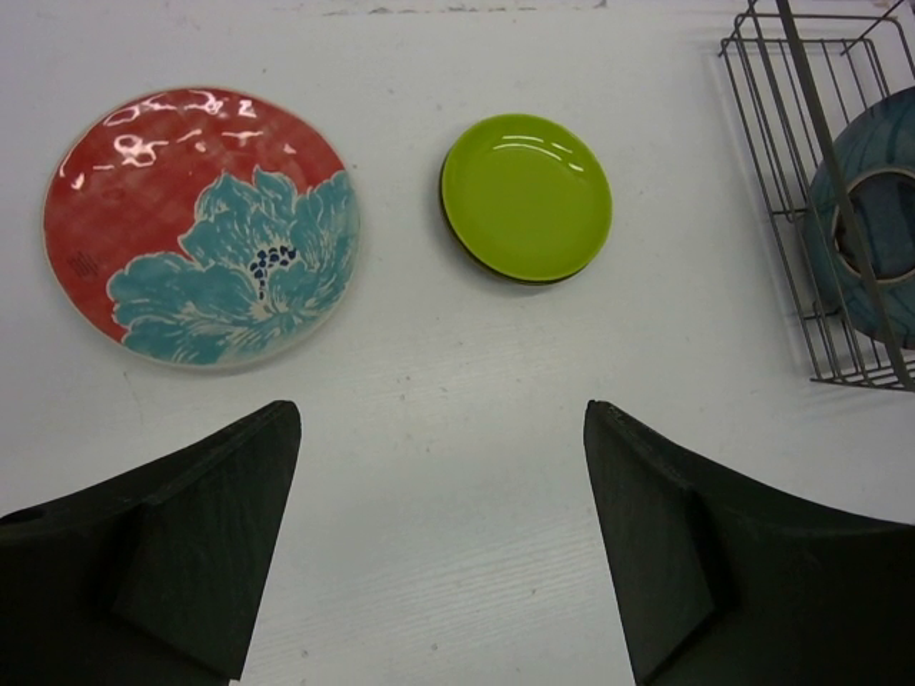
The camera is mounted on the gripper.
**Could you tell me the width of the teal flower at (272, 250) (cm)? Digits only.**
12

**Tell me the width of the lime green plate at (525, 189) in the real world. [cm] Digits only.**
15

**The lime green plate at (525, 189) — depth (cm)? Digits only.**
48

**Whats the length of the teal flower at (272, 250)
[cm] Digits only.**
19

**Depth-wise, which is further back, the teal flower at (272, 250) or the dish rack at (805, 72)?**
dish rack

